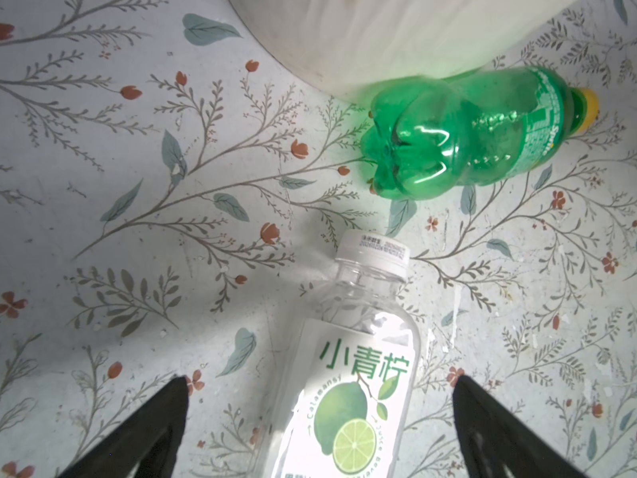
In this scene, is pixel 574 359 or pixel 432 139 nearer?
pixel 432 139

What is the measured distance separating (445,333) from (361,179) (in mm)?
117

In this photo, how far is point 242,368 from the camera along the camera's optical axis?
6.11 inches

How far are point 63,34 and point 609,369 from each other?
0.444 metres

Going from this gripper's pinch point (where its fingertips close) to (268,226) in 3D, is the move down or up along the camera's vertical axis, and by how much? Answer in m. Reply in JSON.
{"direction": "up", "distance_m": 0.058}

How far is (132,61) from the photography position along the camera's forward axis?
0.150 metres

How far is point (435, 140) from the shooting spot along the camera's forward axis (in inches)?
5.08

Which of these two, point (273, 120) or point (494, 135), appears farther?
point (273, 120)

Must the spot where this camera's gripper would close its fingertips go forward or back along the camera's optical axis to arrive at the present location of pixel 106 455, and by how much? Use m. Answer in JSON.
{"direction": "back", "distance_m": 0.032}

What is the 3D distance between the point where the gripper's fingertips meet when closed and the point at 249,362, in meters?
0.076

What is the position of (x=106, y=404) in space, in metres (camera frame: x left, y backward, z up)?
(0.109, -0.138, -0.080)

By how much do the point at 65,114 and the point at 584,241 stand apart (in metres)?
0.376

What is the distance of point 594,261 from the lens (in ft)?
0.757

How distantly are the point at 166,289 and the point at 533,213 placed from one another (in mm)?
270

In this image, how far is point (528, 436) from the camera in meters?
0.067

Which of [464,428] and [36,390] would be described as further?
[36,390]

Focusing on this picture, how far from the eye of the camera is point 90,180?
142 mm

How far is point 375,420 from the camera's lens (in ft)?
0.428

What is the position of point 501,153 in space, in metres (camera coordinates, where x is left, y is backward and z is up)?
(-0.097, -0.142, 0.042)

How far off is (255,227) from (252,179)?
0.089 ft

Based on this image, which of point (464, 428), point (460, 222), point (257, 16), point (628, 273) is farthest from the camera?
point (628, 273)

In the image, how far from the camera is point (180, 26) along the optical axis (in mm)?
157

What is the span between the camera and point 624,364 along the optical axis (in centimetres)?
23.3

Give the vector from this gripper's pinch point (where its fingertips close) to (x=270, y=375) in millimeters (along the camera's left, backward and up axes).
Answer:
(28, -65, -24)

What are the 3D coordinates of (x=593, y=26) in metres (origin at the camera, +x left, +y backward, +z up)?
(-0.255, -0.247, 0.184)

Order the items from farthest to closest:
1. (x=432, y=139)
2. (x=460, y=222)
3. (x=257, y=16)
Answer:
(x=460, y=222) > (x=257, y=16) > (x=432, y=139)

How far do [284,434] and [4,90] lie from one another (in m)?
0.209
